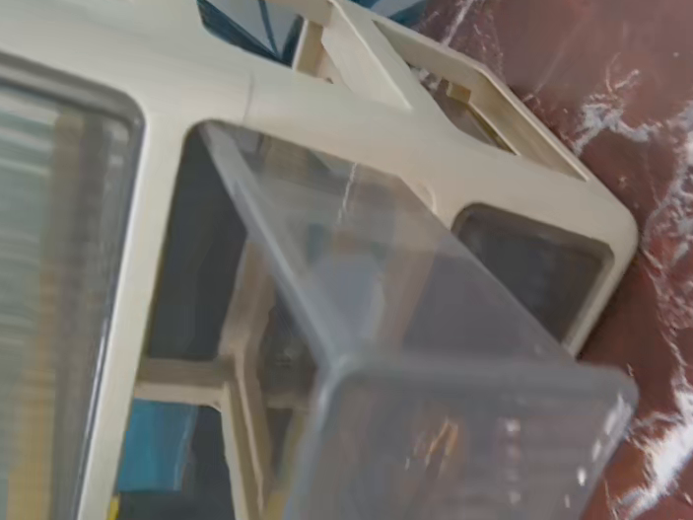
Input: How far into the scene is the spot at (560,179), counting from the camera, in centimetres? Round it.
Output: 22 cm.
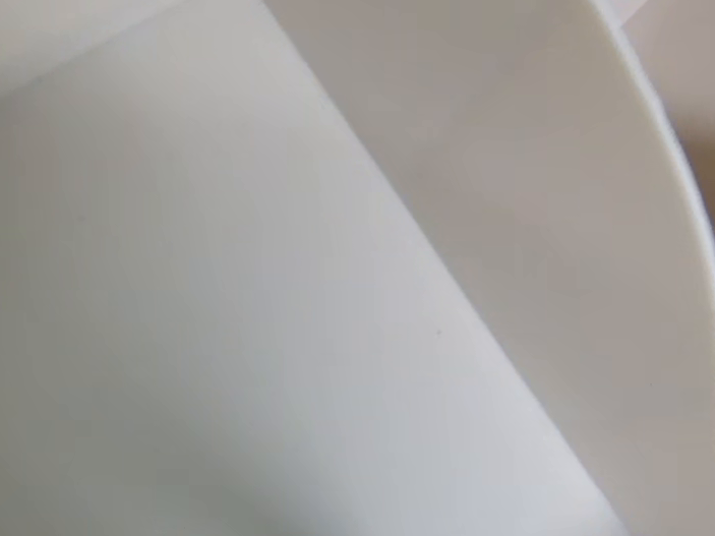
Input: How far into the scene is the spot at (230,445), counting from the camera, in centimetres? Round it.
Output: 11 cm.
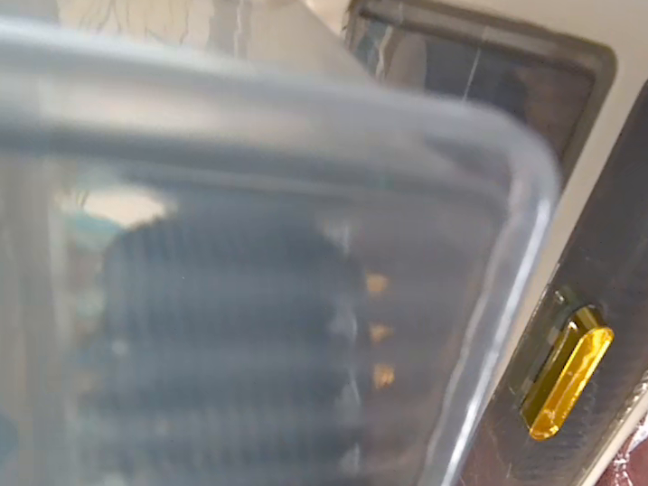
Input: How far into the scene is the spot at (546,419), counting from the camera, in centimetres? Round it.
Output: 20 cm.
